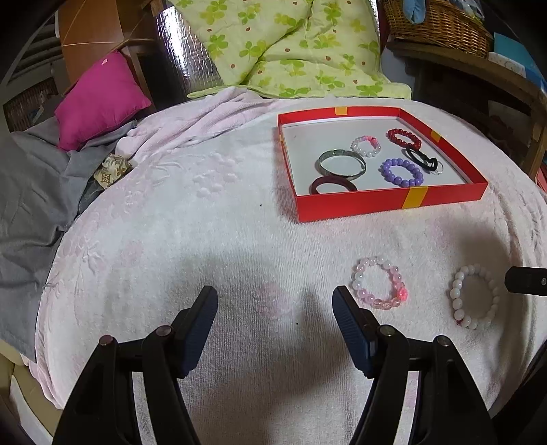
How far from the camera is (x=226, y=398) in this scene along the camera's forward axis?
0.116 metres

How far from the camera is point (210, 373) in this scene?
5.07 inches

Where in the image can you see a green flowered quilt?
(291,47)

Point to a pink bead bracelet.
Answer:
[378, 283]

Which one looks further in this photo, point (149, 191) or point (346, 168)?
point (149, 191)

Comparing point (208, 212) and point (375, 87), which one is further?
point (375, 87)

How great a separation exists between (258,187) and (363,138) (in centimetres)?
18.5

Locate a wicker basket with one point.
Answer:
(434, 24)

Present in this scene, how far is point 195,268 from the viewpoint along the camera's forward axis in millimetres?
190

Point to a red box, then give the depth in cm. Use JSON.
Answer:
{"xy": [390, 203], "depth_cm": 18.4}

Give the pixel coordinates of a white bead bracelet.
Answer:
(474,296)

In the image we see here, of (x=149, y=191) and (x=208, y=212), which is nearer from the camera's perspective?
(x=208, y=212)

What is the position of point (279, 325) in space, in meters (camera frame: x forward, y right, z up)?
(0.146, 0.005, -0.066)

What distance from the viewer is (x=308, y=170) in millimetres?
254

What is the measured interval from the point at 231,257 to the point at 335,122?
324mm

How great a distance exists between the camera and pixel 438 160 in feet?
0.759

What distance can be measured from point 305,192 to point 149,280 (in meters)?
0.194

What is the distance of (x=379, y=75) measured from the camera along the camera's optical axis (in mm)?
625

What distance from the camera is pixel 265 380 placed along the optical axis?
12.1 centimetres

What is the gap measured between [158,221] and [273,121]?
1.146 feet

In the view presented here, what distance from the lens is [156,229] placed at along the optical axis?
0.785 feet

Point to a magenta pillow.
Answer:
[101, 99]

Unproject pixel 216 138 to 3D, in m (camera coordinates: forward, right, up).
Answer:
(0.431, -0.130, 0.220)
